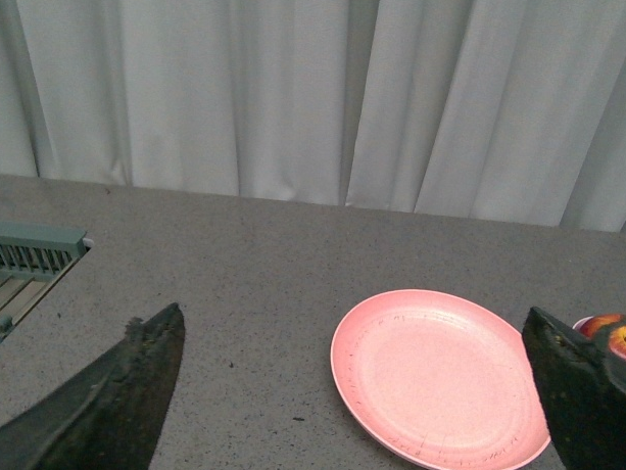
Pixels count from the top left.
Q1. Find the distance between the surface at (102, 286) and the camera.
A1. 53.8 cm, roughly.

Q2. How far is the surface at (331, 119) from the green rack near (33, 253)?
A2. The distance is about 52.4 cm.

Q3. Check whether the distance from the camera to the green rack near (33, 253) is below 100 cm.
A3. yep

